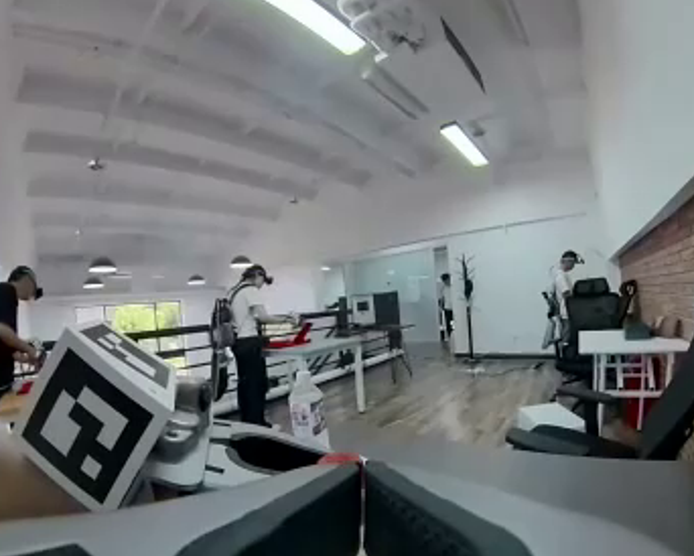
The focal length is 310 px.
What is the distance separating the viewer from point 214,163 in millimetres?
4807

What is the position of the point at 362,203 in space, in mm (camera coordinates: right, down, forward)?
(299, -1500, 6151)

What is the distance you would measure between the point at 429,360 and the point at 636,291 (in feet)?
11.319

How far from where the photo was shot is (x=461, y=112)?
321.7cm

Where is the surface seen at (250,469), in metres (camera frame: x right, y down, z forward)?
(-0.055, 0.104, 0.146)

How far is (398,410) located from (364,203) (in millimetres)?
4324

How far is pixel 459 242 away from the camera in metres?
5.042

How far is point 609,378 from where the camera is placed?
6.220 ft

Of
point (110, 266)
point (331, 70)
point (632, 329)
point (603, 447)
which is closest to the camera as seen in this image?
point (603, 447)

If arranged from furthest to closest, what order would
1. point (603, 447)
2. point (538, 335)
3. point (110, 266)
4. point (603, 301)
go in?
point (110, 266), point (538, 335), point (603, 301), point (603, 447)

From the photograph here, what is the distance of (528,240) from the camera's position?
14.099 ft

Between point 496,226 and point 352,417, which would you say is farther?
point 496,226

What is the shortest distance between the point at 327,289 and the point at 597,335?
441.4 centimetres

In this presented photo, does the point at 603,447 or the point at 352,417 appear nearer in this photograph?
the point at 603,447

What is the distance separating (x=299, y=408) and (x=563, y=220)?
4.847 meters

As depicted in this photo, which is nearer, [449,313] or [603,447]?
[603,447]

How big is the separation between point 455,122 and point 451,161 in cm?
219.8

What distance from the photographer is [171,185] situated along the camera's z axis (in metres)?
5.014

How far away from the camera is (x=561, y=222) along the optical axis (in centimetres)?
397.8

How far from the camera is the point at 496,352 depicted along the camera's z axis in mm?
4502

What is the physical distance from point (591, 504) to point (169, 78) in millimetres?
4166

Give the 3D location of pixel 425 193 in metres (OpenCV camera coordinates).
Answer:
(1.419, -1.569, 5.492)

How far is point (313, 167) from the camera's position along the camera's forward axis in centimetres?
510.9
